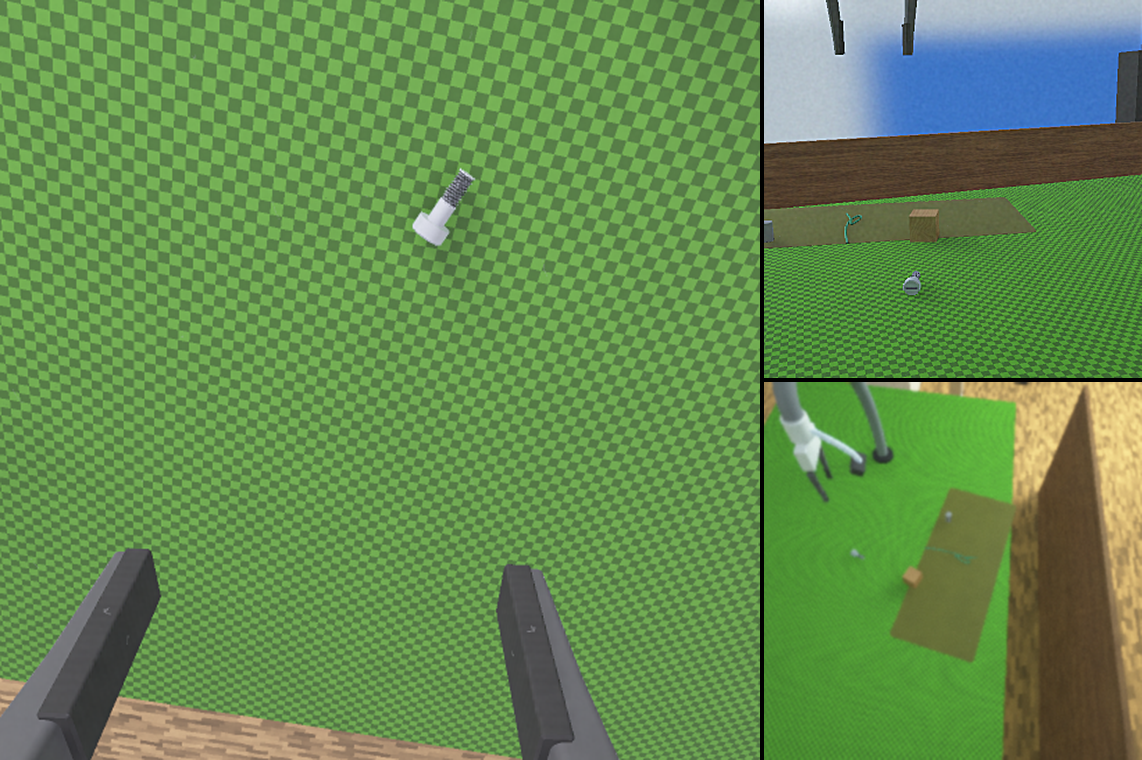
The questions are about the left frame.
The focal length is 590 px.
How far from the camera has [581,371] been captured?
17.59 inches

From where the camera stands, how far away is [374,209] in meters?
0.396

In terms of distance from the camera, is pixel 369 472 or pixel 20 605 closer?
pixel 369 472

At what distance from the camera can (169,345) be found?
44.9cm

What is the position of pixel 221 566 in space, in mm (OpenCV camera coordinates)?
(-149, 175, 555)

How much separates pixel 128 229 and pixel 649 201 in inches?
13.78

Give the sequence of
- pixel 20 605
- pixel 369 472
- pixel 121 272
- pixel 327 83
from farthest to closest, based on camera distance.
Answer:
pixel 20 605 > pixel 369 472 > pixel 121 272 > pixel 327 83

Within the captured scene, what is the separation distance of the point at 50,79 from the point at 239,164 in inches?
4.81

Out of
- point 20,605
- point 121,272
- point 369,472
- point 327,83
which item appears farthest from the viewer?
point 20,605

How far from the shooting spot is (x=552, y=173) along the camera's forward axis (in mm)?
381

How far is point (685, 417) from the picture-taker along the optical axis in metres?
0.462

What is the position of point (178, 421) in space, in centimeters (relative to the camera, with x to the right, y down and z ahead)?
(-16.4, 3.4, 48.1)

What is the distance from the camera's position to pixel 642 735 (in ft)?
2.144

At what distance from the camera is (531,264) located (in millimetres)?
410

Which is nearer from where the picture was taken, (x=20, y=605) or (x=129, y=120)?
(x=129, y=120)

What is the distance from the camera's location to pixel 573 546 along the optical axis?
0.528m

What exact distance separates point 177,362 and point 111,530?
0.634ft

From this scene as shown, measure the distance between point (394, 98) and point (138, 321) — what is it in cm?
24.2

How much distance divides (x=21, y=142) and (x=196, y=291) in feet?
0.462

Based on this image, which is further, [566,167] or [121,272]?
[121,272]

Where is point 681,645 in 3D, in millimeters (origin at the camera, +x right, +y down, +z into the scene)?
(298, 262, 583)

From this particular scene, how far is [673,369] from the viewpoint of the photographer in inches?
17.44

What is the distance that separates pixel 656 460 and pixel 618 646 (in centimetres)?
22.6
